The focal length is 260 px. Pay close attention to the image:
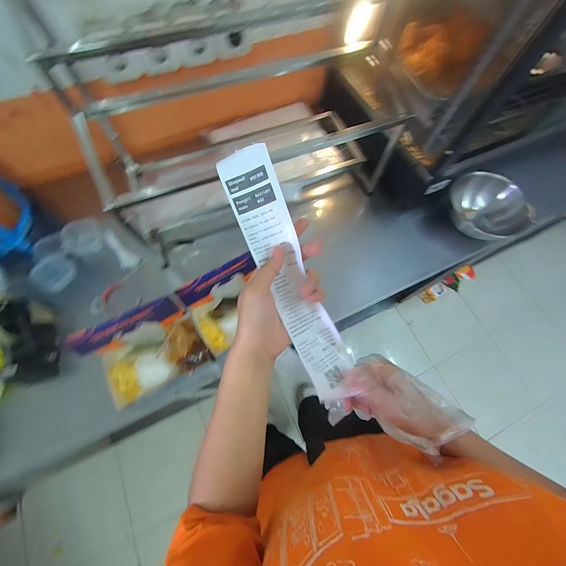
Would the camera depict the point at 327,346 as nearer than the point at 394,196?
Yes

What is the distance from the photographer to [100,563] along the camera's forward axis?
1043mm

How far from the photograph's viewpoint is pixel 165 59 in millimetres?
539

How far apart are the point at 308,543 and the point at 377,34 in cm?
79.1

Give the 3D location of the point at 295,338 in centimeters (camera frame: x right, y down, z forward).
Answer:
(1.4, 6.1, 28.3)

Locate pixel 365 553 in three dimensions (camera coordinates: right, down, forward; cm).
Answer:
(5.7, 18.6, 17.7)

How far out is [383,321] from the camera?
55.63 inches

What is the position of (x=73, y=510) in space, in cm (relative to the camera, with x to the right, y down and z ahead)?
(-87.9, 95.6, 108.1)

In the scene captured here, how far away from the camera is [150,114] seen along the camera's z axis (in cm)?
64.8

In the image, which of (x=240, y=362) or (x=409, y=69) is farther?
(x=409, y=69)

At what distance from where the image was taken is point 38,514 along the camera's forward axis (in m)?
1.057

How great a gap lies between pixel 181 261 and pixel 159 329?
189 millimetres

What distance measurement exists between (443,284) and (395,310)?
28.6cm

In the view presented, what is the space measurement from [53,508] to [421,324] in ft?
6.743

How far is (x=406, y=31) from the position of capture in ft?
1.884

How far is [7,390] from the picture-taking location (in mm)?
494

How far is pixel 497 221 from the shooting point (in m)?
0.670

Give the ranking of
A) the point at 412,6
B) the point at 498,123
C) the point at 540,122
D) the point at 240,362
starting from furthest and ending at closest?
the point at 498,123, the point at 540,122, the point at 412,6, the point at 240,362

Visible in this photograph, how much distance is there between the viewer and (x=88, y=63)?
489mm

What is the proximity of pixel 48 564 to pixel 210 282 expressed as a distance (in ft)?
4.865

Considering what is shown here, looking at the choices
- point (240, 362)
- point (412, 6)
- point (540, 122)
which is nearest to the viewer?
point (240, 362)

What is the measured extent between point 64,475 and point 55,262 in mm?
1098

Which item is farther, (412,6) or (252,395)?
(412,6)
